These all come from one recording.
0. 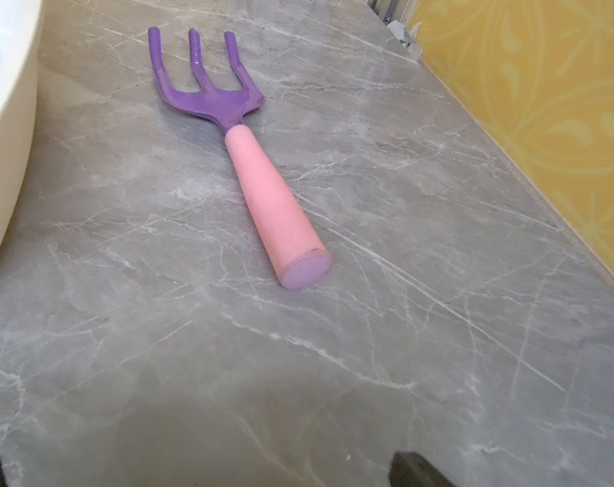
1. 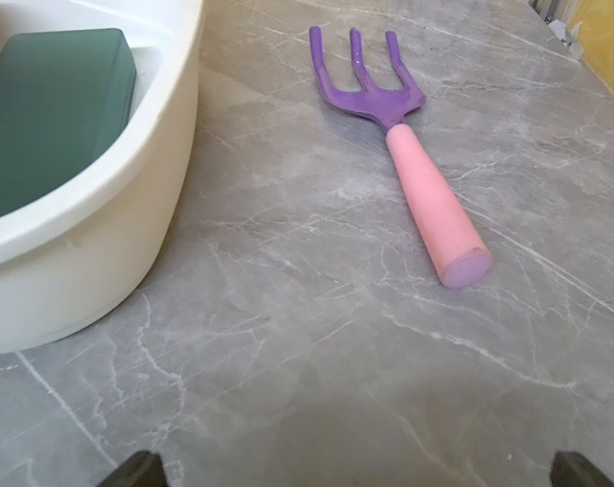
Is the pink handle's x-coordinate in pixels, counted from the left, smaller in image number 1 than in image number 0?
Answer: no
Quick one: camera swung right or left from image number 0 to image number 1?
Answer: left
